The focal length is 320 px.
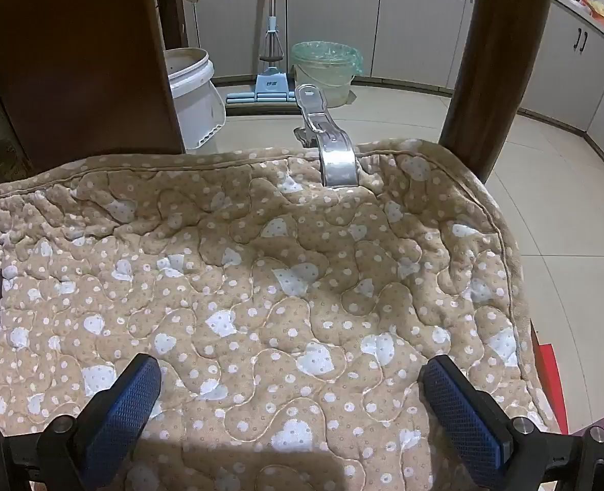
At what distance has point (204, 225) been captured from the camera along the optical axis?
0.412 feet

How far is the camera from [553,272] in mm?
658

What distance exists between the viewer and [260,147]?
913mm

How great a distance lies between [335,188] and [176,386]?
98mm

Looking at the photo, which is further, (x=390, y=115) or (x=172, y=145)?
(x=390, y=115)

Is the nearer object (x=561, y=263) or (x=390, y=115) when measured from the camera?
(x=561, y=263)

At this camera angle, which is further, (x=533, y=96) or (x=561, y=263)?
(x=533, y=96)

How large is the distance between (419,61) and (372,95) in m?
0.293

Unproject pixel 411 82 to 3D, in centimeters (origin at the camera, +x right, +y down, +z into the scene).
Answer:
(49.7, -74.2, 123.0)

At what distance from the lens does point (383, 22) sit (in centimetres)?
101.3

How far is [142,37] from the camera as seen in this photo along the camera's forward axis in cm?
7.9

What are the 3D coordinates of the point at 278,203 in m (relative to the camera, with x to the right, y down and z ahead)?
(-0.009, -0.017, 0.127)

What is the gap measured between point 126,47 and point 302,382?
0.129m

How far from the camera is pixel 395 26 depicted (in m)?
1.025

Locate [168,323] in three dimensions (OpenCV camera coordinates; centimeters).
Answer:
(-4.9, 2.8, 10.5)

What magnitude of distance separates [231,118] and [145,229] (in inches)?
39.80

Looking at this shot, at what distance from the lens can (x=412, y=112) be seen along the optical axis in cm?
111.7

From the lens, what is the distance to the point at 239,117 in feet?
3.366

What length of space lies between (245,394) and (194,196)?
0.080 meters

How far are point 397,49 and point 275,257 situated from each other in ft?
4.462

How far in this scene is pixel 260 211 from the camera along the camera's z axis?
12.6 cm

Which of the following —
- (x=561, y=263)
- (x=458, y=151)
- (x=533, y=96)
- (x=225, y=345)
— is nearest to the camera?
(x=225, y=345)

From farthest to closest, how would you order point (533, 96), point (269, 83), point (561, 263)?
point (533, 96) → point (269, 83) → point (561, 263)
